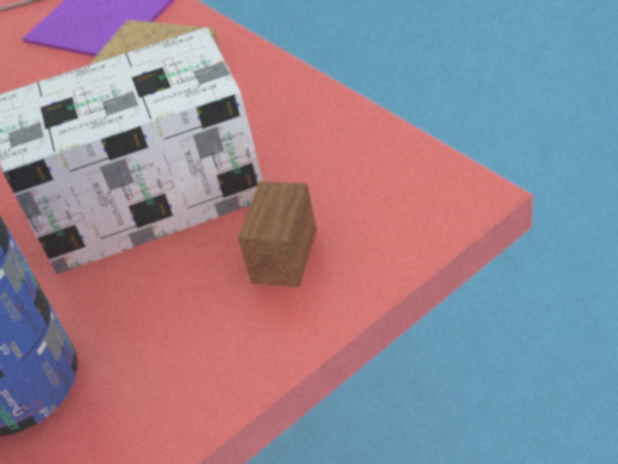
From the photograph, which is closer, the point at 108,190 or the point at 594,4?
the point at 108,190

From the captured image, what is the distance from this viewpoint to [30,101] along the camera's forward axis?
0.495m

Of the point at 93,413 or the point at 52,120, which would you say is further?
the point at 52,120

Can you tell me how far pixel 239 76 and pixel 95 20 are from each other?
14.7 centimetres

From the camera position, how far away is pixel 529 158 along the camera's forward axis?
4.656 ft

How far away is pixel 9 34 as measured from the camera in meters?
0.702

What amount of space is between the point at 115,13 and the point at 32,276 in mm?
334

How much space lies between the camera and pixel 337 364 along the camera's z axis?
17.95 inches

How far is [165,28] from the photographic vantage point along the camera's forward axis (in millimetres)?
634

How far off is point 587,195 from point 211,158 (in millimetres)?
970

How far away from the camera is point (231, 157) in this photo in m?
0.500

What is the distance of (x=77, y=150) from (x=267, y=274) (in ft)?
0.382

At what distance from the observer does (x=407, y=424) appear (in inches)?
44.29

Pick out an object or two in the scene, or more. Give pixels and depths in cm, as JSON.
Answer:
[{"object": "box", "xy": [128, 149], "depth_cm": 47.3}]

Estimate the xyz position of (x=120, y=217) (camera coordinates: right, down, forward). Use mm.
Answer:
(-104, -8, 501)

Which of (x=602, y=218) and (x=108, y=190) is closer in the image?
(x=108, y=190)

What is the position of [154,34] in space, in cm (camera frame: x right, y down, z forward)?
(-10.8, -13.7, 63.1)

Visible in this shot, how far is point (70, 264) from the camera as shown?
0.511 metres
